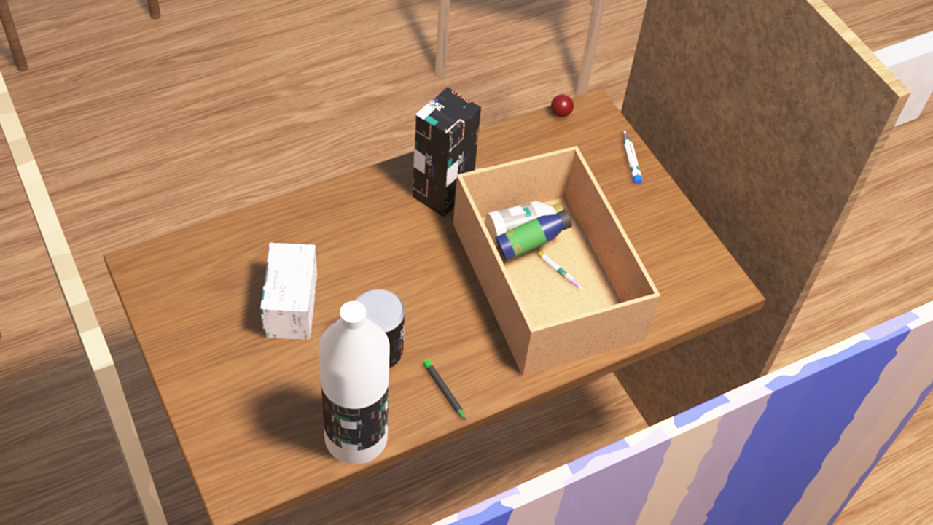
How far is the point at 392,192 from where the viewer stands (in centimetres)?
193.9

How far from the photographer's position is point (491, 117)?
3102 millimetres

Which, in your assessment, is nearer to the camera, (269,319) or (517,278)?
(269,319)

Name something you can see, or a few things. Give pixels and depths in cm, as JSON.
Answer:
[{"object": "marker", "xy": [632, 160], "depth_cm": 199.6}, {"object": "box", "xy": [289, 291], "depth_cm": 171.8}]

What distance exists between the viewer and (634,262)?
1.745m

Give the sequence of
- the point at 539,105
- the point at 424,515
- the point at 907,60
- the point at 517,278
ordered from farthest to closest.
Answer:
the point at 539,105 → the point at 907,60 → the point at 424,515 → the point at 517,278

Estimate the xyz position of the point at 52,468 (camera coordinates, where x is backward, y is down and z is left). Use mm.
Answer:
(-2437, 422, 848)

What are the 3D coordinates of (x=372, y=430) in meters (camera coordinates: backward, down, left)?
(-1.582, 0.224, 0.126)

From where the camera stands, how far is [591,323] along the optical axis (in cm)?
169.2

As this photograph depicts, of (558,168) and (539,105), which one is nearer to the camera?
(558,168)

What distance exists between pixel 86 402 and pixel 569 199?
1213 millimetres

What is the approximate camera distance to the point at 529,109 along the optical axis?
3128 mm

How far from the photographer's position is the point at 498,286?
1.751 metres

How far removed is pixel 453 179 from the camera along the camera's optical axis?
1859mm

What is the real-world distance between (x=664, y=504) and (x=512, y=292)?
1.339 feet

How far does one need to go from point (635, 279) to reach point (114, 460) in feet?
4.132

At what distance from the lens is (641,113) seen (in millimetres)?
2150

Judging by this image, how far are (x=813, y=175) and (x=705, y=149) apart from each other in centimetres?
27.6
